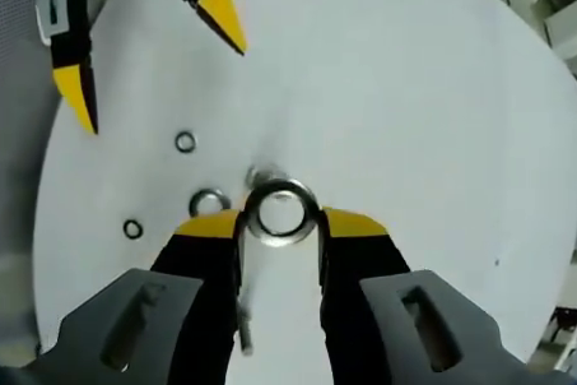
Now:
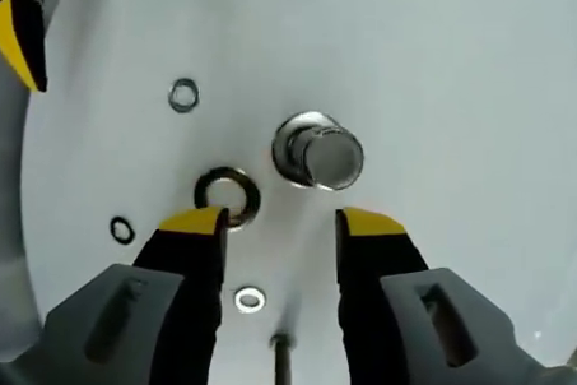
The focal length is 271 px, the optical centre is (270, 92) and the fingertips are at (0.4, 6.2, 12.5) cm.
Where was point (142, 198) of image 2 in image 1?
[151, 206]
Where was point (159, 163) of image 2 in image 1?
[166, 184]
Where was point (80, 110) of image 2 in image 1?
[103, 142]
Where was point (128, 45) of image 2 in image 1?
[143, 98]
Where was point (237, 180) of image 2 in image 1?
[219, 198]
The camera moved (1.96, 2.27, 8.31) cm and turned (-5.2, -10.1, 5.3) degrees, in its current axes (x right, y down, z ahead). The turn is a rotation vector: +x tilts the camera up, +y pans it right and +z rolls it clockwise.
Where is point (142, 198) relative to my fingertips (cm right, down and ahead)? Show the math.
In image 1: (151, 206)
Lens distortion: significant, but it mostly cancels in the depth
Corrected for the turn = (151, 206) rotated by (5.2, 10.1, -5.3) degrees = (216, 180)
Shift in x = 216 - 142 = 74 px
Pixels from centre = 216 - 270 = -54 px
Depth = (focal length * move right - pixels from centre * move ahead) / shift = (271 * 1.96 - (-54) * 8.31) / 74 = (531.16 - (-448.74)) / 74 = 979.9 / 74 = 13.2 cm
Right of the camera ≈ -7.2 cm
Down from the camera ≈ 5.9 cm
Offset = (right, down, depth) - fingertips = (-7.2, 5.9, 13.2) - (0.4, 6.2, 12.5) = (-7.6, -0.3, 0.7) cm
Would closing now pinch that exact spot? no
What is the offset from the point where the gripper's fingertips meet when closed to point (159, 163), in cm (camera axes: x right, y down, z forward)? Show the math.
In image 1: (166, 184)
Lens distortion: significant, but it mostly cancels in the depth
Corrected for the turn = (166, 184) rotated by (5.2, 10.1, -5.3) degrees = (227, 160)
Shift in x = 227 - 159 = 68 px
Pixels from centre = 227 - 270 = -43 px
Depth = (focal length * move right - pixels from centre * move ahead) / shift = (271 * 1.96 - (-43) * 8.31) / 68 = (531.16 - (-357.33)) / 68 = 888.49 / 68 = 13.1 cm
Right of the camera ≈ -5.8 cm
Down from the camera ≈ 3.7 cm
Offset = (right, down, depth) - fingertips = (-5.8, 3.7, 13.1) - (0.4, 6.2, 12.5) = (-6.2, -2.5, 0.6) cm
Would closing now pinch that exact spot? no
